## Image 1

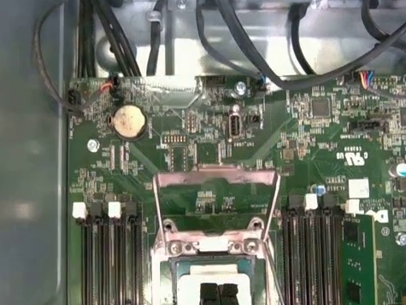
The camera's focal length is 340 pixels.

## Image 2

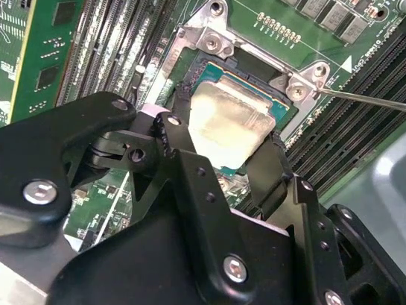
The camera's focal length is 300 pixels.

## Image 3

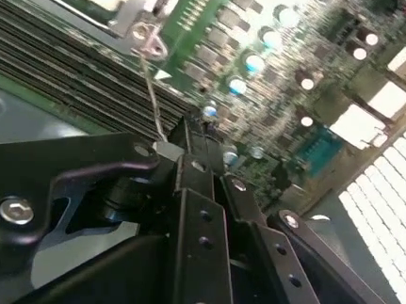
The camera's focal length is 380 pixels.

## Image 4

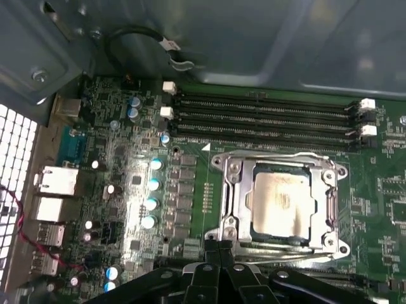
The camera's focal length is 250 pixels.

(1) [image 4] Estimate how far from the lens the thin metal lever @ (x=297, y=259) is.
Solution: 17.4cm.
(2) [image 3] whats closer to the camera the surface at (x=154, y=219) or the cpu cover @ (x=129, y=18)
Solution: The surface at (x=154, y=219).
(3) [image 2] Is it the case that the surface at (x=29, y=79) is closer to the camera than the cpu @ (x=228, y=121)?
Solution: Yes.
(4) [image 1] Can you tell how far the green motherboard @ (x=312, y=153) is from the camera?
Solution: 21.8cm.
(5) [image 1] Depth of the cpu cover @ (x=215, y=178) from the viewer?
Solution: 21.3cm.
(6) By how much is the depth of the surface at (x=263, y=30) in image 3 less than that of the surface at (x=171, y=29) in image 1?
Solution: 4.8cm.
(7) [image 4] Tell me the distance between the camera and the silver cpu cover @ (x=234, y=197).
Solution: 18.0cm.
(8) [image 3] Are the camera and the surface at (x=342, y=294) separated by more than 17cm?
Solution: No.
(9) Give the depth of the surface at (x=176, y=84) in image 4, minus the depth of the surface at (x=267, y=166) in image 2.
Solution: 6.4cm.
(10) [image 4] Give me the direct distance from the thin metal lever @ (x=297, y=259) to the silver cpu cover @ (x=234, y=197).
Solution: 6.1cm.
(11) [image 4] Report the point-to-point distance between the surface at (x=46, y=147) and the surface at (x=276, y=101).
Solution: 16.9cm.
